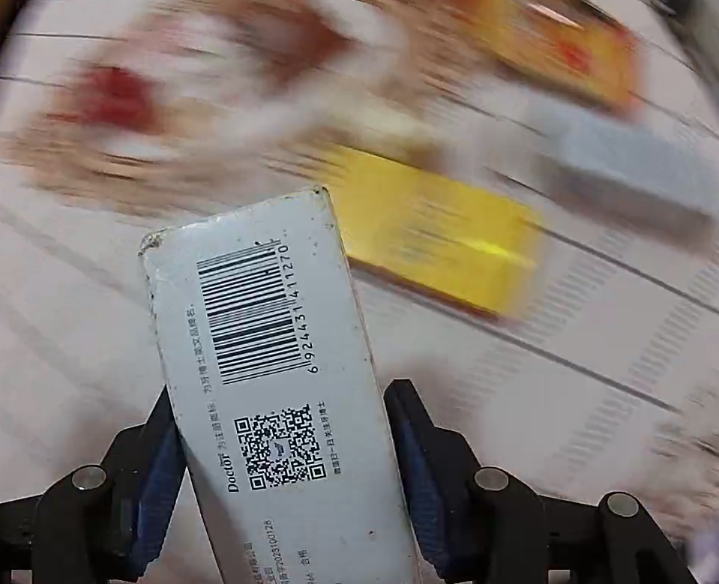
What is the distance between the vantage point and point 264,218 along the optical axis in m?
0.102

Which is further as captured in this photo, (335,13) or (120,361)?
(335,13)

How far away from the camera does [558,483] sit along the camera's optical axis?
17.9 centimetres

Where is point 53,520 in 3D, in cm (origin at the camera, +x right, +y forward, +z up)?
(-4.9, 5.8, -4.0)

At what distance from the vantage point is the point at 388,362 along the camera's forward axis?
0.202 meters

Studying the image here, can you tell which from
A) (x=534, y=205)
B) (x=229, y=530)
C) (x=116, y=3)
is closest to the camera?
(x=229, y=530)

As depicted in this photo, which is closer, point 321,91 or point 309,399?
point 309,399

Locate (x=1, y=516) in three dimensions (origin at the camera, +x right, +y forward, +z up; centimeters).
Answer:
(-6.3, 5.8, -4.3)

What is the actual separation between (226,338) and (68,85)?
0.317m

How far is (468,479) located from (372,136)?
18.5 cm

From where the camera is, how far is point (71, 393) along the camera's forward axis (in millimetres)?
213

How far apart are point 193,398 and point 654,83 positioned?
303 millimetres

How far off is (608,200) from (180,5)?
32.6 cm

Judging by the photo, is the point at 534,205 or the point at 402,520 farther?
the point at 534,205

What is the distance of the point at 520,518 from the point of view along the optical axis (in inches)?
2.71

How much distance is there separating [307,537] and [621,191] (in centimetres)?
19.2

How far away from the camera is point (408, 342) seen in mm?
204

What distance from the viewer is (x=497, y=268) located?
7.76 inches

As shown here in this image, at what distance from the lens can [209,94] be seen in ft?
0.841

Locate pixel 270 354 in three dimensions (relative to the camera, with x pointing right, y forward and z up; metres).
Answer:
(-0.019, 0.098, -0.013)

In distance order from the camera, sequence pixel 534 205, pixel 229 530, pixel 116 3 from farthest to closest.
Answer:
pixel 116 3
pixel 534 205
pixel 229 530

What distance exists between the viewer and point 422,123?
23.3 cm
